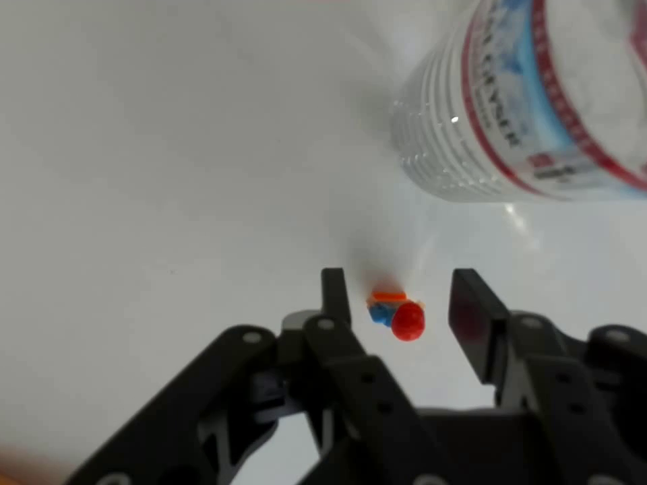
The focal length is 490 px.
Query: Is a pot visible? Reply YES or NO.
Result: NO
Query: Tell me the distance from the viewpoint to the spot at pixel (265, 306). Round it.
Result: ~22 cm
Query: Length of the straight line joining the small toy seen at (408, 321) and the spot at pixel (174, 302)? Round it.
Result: ~10 cm
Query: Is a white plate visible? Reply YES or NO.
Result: NO
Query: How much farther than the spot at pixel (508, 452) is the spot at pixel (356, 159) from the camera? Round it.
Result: ~13 cm
